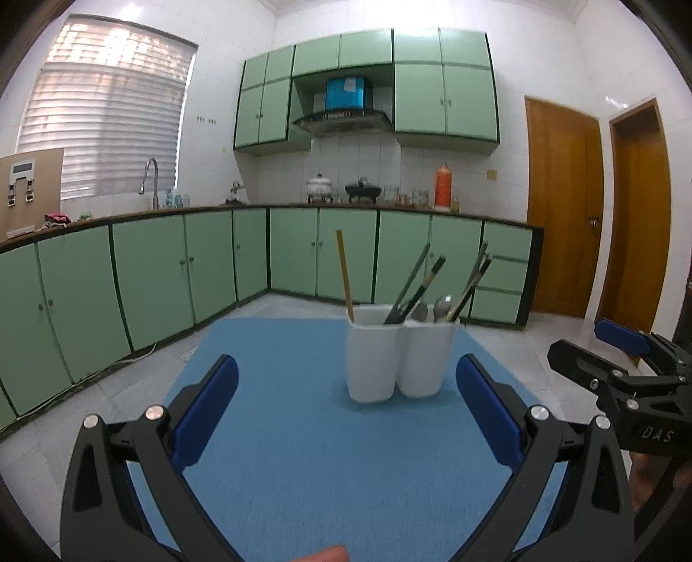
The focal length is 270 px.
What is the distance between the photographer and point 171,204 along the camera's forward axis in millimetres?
1699

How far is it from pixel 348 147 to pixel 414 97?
2.899ft

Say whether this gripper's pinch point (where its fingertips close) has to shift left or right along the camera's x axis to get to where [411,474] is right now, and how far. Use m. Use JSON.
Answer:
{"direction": "right", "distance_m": 0.070}

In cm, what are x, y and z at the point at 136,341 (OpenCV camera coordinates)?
(-116.6, 31.3, 110.0)

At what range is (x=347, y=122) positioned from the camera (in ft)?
6.331

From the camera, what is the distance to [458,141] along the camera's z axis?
1713 mm

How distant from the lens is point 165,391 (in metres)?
0.947

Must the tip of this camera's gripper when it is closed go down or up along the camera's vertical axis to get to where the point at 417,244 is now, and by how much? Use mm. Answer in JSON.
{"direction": "up", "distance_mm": 321}

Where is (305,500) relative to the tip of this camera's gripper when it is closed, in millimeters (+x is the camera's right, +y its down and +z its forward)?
(-43, 181, 67)

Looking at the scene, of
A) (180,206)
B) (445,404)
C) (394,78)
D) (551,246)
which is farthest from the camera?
(551,246)

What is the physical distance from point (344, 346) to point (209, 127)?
2435 millimetres

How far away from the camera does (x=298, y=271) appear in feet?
7.279

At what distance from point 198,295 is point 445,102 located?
221.5 cm

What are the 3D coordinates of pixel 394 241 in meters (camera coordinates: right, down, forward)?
(0.332, -0.312, 1.874)

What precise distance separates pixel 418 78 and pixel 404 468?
7.460 ft

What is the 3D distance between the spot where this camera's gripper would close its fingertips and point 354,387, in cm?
25.0

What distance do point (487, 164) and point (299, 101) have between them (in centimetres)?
182.9

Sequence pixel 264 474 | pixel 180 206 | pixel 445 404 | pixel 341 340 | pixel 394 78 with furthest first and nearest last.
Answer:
pixel 180 206 > pixel 394 78 > pixel 341 340 > pixel 445 404 > pixel 264 474

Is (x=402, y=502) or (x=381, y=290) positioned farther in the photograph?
(x=381, y=290)

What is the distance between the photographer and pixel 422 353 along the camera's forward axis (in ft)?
1.135

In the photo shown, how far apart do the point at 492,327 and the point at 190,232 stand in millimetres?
2197

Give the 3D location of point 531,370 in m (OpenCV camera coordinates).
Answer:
(1.072, 0.505, 1.231)

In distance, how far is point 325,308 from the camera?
2089 mm

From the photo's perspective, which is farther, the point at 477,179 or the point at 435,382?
the point at 477,179

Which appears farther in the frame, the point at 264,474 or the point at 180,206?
the point at 180,206

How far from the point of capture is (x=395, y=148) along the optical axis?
7.217 feet

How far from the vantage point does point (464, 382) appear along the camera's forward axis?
102 mm
